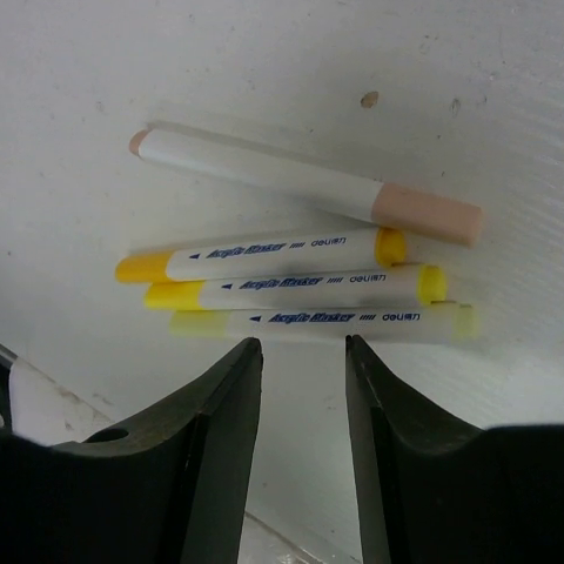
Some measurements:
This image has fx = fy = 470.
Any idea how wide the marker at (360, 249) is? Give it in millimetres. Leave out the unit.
13
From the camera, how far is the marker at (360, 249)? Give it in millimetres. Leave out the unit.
145
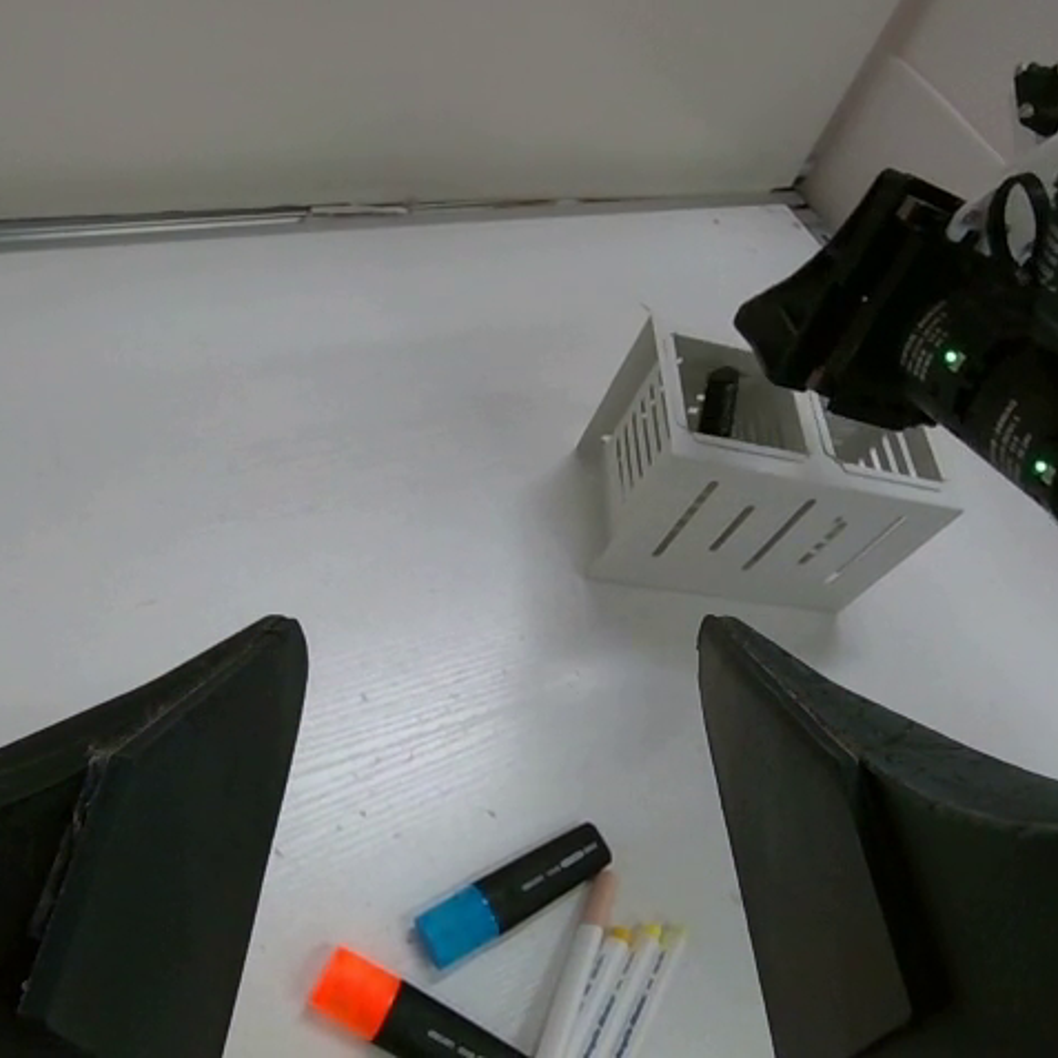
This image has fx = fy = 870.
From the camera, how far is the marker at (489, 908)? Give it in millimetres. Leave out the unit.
400
